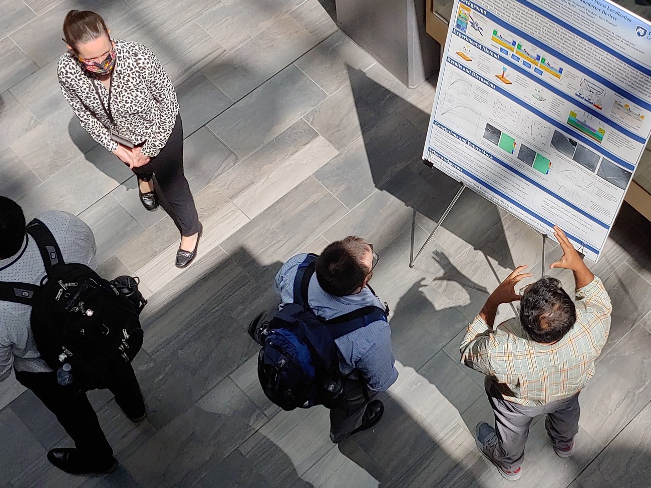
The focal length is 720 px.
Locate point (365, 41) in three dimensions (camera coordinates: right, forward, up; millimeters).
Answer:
(231, 4168, 1175)

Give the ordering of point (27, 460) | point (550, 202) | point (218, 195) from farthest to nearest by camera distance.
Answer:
point (218, 195) → point (27, 460) → point (550, 202)

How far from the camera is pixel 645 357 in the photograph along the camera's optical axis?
3.23 meters

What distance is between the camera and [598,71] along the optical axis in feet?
7.27

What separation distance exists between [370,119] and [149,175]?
1.28m

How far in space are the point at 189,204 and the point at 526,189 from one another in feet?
5.23

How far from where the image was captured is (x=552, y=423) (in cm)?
288

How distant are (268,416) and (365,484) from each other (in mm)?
530

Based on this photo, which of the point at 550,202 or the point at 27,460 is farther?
the point at 27,460

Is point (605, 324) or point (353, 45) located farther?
point (353, 45)

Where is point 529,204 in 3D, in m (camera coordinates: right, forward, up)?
(0.80, 2.83, 0.16)

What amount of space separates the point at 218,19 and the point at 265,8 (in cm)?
30

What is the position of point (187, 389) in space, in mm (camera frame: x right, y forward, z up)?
(-644, 3350, -680)

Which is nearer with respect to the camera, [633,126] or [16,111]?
[633,126]

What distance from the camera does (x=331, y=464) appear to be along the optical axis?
314cm

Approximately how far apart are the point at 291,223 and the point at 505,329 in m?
1.56

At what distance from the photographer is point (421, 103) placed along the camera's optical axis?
402cm

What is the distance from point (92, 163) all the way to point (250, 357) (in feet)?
4.86

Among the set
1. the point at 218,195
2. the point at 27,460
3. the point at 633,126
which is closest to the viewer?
the point at 633,126

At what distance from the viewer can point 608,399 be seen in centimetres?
317

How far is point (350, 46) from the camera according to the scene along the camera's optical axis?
4.24 metres

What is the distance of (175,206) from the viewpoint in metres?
3.45

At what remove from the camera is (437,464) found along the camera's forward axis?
3107 millimetres
